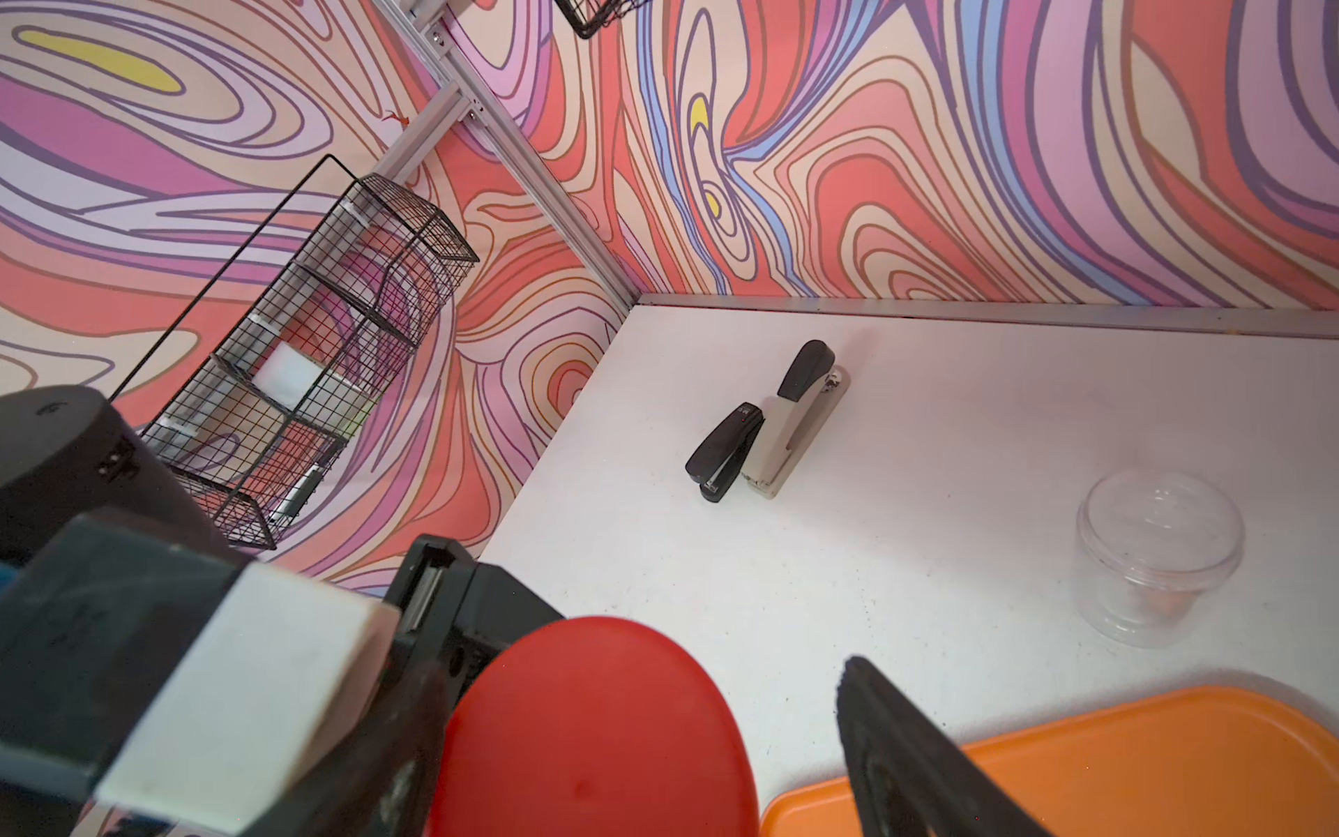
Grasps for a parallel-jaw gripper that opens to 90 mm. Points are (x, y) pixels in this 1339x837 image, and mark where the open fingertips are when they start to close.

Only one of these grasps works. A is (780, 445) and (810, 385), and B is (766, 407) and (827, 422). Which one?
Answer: B

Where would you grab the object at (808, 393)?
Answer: [[762, 418], [819, 433]]

